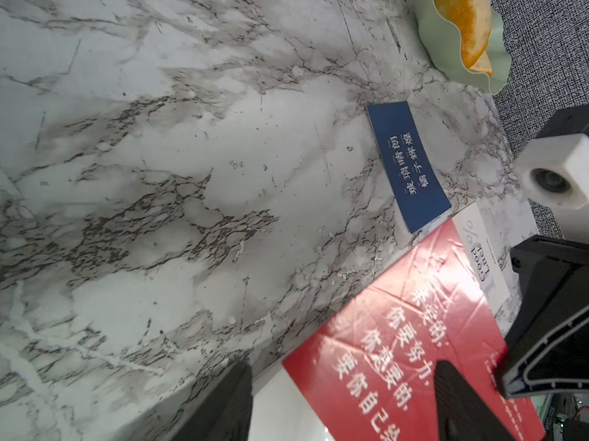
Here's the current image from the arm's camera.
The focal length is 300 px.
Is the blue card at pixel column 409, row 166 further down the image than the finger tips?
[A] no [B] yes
A
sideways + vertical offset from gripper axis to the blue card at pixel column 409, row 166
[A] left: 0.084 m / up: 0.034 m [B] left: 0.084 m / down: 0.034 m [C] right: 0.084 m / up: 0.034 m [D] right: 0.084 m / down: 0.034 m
D
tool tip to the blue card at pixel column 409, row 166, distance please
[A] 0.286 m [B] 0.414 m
A
